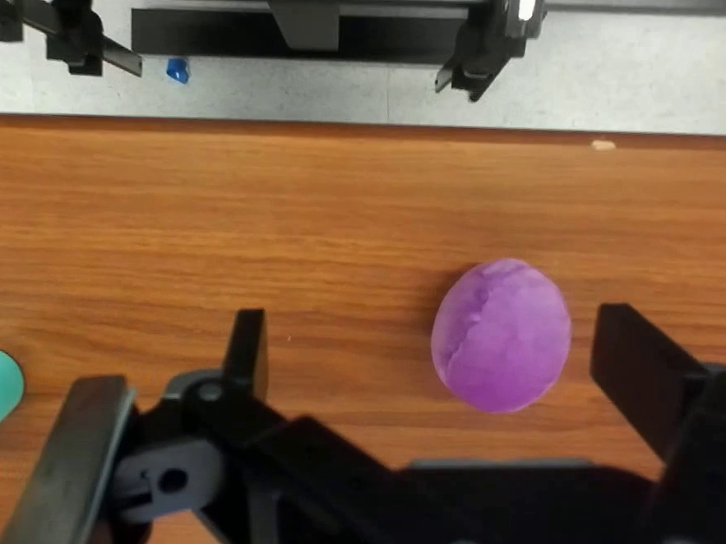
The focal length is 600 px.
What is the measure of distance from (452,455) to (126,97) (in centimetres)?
95.7

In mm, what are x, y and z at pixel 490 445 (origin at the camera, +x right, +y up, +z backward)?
(66, -91, -322)

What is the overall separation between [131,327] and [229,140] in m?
0.110

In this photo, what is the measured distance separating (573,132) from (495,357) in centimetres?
12.6

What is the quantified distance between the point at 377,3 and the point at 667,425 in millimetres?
281

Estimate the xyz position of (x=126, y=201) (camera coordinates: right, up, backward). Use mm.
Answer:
(-120, 35, -298)

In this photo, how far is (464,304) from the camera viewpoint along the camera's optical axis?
10.07 inches

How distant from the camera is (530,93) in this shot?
102.6 cm

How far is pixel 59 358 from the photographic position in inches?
12.20

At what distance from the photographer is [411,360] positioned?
1.028 ft

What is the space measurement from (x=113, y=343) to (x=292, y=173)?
0.129 meters

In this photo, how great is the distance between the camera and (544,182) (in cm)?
29.9

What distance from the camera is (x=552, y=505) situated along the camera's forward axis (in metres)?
0.089

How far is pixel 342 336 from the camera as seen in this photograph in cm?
31.0

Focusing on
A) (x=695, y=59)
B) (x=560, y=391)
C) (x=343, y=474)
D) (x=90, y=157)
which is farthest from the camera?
(x=695, y=59)

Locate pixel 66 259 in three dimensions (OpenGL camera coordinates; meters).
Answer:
(-0.153, 0.007, -0.302)

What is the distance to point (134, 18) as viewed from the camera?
0.991 metres

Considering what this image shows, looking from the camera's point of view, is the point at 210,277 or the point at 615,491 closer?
the point at 615,491

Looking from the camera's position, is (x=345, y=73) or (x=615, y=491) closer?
(x=615, y=491)

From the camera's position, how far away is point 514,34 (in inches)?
11.51

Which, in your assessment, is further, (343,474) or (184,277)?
(184,277)

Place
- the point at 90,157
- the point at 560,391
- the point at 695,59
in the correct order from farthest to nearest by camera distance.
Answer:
the point at 695,59, the point at 560,391, the point at 90,157

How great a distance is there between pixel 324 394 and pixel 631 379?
192mm
